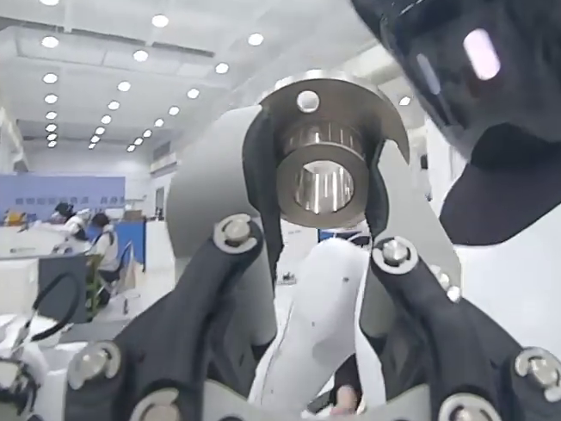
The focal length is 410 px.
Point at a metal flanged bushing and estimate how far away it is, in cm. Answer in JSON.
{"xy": [331, 122], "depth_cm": 12.7}
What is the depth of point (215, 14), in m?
6.09
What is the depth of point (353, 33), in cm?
667.9
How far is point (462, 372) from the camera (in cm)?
6.6
